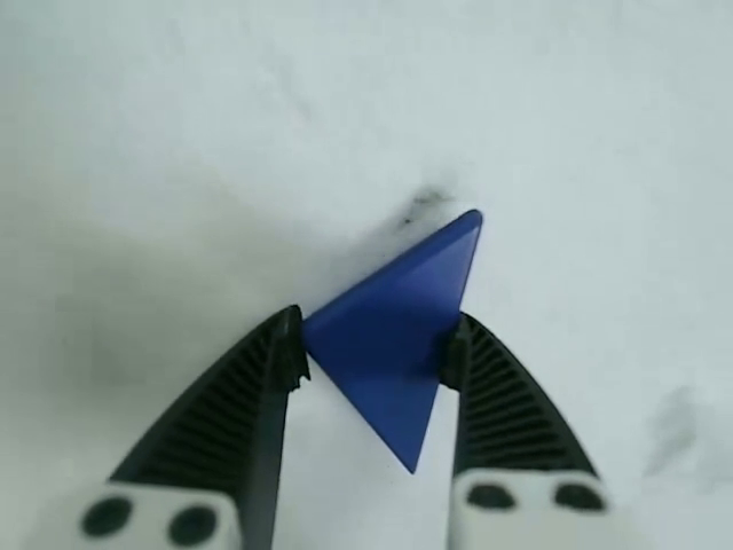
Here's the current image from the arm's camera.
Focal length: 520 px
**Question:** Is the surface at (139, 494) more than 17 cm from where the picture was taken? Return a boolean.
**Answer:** false

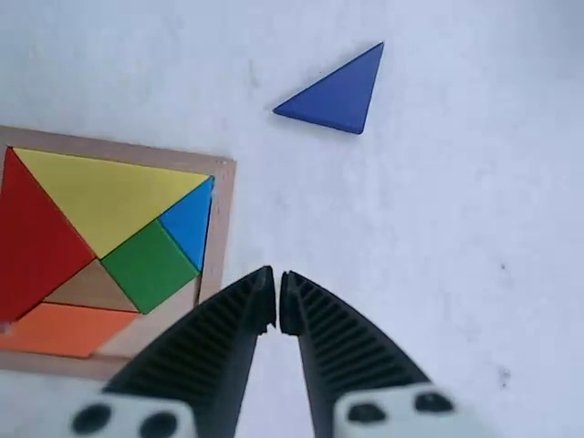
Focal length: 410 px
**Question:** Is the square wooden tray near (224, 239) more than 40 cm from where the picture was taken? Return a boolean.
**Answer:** false

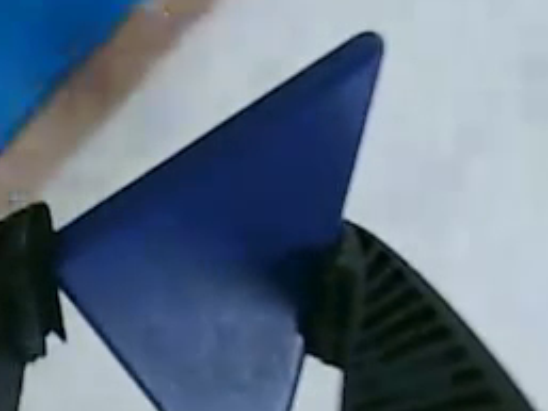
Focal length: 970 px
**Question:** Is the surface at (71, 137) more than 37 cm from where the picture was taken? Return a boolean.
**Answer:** false

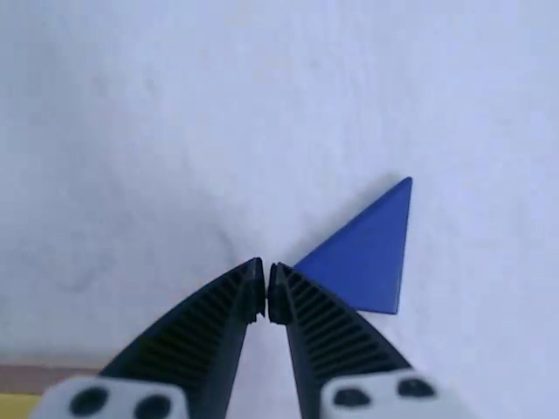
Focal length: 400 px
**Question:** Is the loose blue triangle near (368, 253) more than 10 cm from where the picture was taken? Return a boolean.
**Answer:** true

